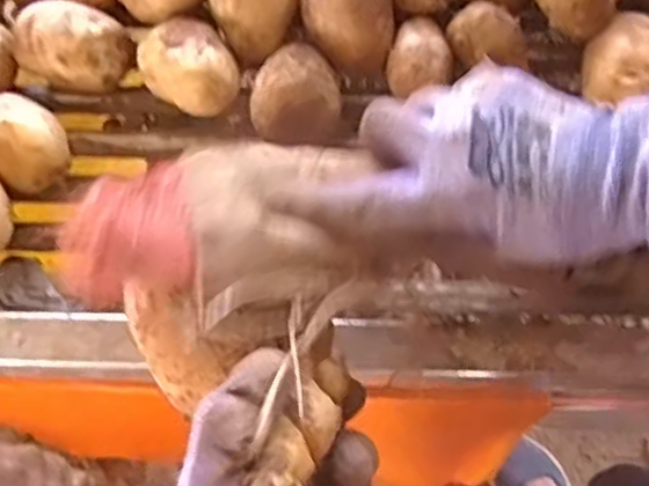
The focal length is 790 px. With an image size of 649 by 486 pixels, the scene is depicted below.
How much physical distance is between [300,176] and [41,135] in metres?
0.20

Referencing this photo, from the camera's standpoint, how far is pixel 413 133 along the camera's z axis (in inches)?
12.91

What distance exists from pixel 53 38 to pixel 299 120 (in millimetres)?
151

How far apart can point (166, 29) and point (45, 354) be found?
19.2 centimetres

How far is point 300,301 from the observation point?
30.8 centimetres

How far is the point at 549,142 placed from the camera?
0.31m

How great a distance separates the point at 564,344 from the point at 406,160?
12.8cm

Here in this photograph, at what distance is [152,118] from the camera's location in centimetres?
52.0

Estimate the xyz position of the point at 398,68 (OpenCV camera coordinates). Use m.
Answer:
(0.044, -0.101, 0.447)

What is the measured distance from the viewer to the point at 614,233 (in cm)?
30.5

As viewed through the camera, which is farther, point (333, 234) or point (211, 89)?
point (211, 89)

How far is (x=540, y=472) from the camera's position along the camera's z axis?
107.2 cm

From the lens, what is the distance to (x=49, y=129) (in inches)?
18.79

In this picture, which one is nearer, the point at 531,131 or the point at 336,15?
the point at 531,131

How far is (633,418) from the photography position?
1.12 m

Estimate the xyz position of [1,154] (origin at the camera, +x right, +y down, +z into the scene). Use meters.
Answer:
(-0.178, -0.051, 0.471)

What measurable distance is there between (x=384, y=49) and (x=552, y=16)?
0.10 metres

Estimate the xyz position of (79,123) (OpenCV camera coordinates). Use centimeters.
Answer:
(-14.8, -7.6, 51.2)

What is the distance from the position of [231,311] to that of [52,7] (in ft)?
0.93

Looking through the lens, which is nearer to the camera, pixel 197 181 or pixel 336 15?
pixel 197 181

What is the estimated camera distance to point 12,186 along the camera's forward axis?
0.48 m
